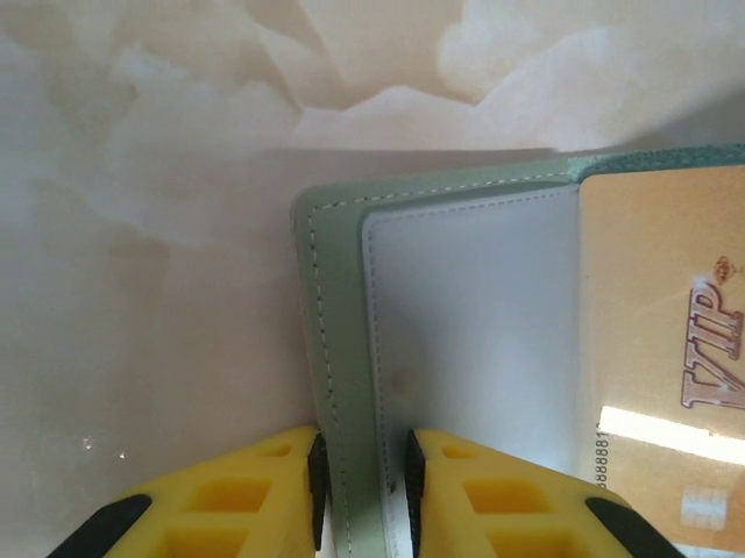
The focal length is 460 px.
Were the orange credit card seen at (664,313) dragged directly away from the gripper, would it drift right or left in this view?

Right.

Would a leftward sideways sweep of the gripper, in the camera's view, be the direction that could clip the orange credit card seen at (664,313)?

No.

